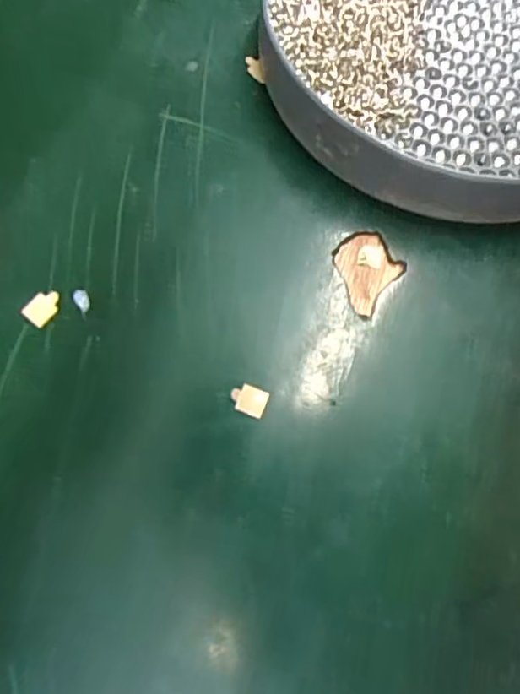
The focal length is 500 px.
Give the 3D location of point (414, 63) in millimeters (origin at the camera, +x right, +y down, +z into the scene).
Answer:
(42, -77, 136)

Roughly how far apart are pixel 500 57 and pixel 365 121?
46 millimetres

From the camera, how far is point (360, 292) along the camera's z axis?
0.126 m

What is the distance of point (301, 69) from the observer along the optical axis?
131mm

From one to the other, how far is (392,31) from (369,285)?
72mm

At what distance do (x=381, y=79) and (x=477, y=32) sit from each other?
35mm

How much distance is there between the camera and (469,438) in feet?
0.374

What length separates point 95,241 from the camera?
12.5cm

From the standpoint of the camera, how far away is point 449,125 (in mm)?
131

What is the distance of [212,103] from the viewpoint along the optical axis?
14.1cm

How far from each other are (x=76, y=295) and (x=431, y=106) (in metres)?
0.104

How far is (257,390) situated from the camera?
0.116 metres

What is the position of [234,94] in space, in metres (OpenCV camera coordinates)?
(-0.007, -0.072, 0.143)

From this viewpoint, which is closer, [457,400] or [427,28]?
[457,400]

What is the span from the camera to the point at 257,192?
134mm

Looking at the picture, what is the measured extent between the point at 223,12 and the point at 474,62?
7.5cm

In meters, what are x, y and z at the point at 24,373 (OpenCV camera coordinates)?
(-0.054, 0.006, 0.115)

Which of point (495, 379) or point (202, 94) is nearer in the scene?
point (495, 379)

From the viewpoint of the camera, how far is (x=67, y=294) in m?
0.121

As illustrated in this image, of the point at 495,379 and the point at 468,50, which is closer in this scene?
the point at 495,379

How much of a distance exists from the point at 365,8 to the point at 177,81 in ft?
0.182
